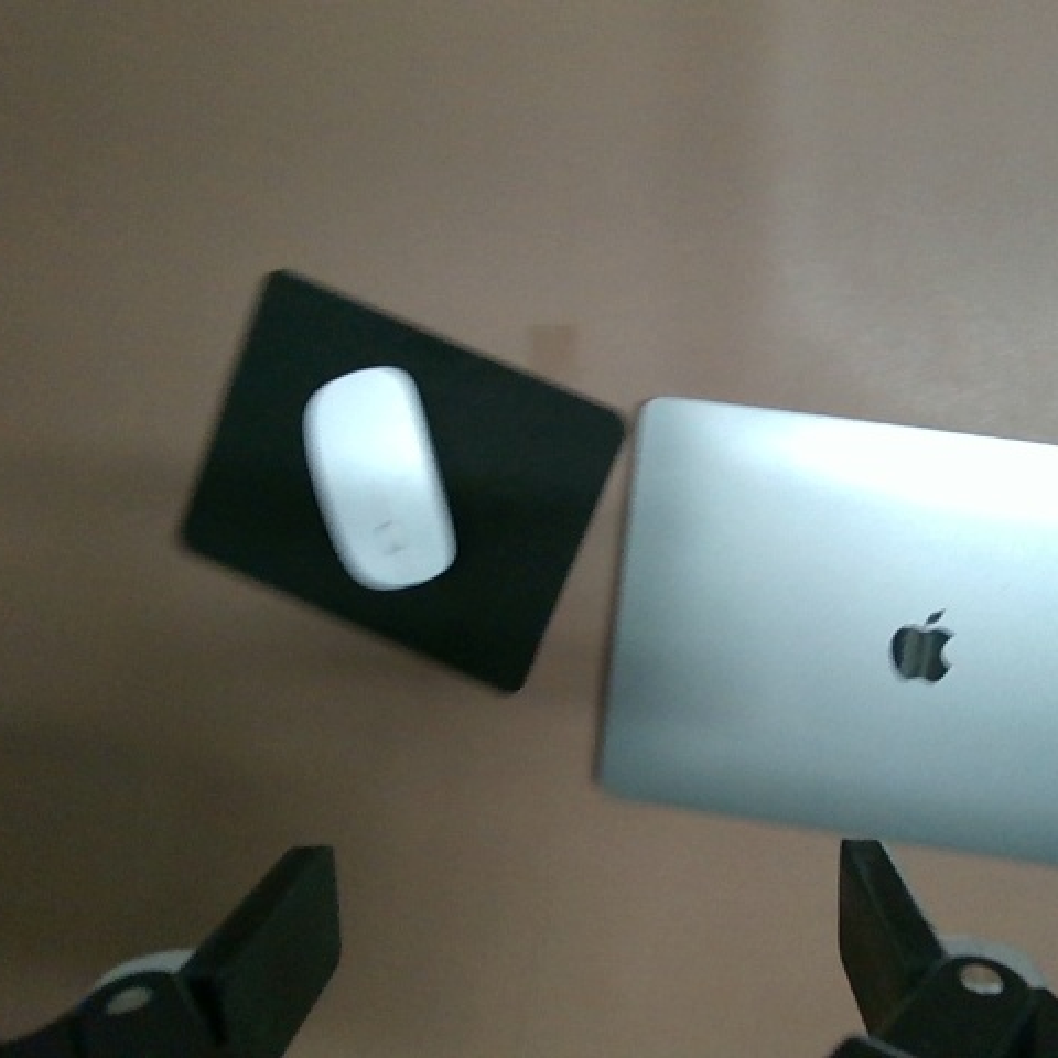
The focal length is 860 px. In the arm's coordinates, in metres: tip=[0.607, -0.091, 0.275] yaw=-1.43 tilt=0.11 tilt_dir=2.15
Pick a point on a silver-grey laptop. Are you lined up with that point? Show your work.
Silver-grey laptop: pixel (895, 633)
Going straight down, the gripper lands at: (681, 587)
Offset right in the picture ≈ 0.107 m
Offset up in the picture ≈ -0.024 m
Picture right, in the arm's axes = (cos(yaw), sin(yaw)) = (cos(-1.43), sin(-1.43)) = (0.140, -0.990)
Picture up, in the arm's axes = (-sin(yaw), cos(yaw)) = (0.990, 0.140)
Move = offset right · picture right + offset up · picture up = 0.107 · (0.140, -0.990) + (-0.024) · (0.990, 0.140) = (-0.009, -0.109) m
Target = tip + move = (0.607, -0.091) + (-0.009, -0.109) = (0.598, -0.200) m
Length of the move = √((-0.009)² + (-0.109)²) = 0.109 m
Lined up (within 0.02 m)? 0.109 ≥ 0.02, so no
